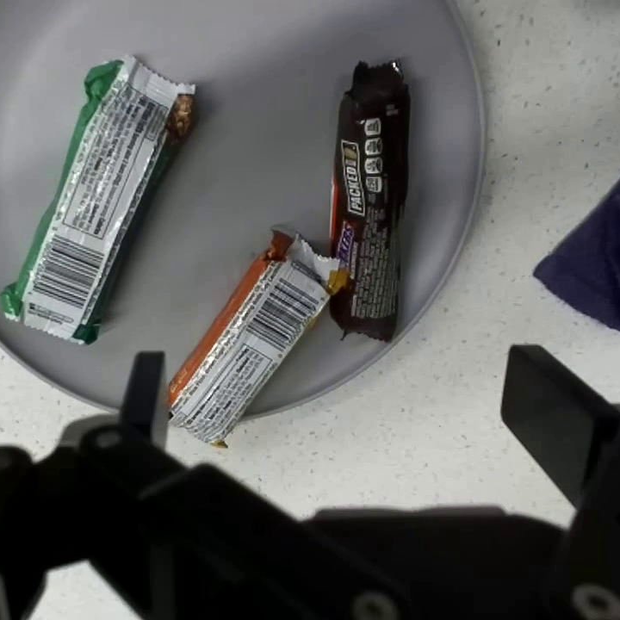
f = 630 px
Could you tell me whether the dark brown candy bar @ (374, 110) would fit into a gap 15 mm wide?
No.
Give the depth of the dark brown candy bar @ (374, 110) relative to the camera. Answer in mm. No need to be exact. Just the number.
277
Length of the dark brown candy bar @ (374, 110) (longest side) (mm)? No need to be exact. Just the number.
128
